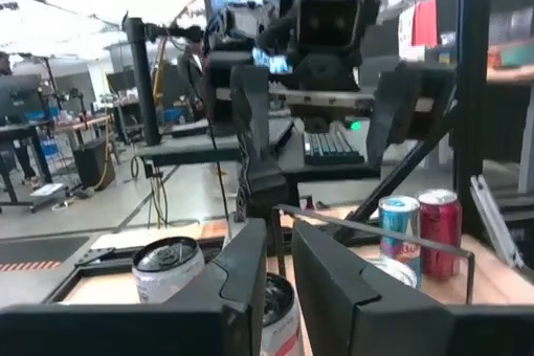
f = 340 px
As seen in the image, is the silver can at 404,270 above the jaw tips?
No.

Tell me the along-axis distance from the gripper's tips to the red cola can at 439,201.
Around 33.1 cm forward.

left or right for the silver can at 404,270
Right.

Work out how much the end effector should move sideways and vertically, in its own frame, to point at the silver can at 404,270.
Aligning the claw with the silver can at 404,270 in the tool frame takes 10.9 cm right and 10.1 cm down.

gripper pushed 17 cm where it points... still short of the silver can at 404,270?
No

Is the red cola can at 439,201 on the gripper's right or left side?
right

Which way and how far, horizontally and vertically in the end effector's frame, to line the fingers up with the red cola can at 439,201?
The gripper should go 25.3 cm right and 13.9 cm down.

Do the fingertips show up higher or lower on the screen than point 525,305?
The fingertips are higher in the frame.

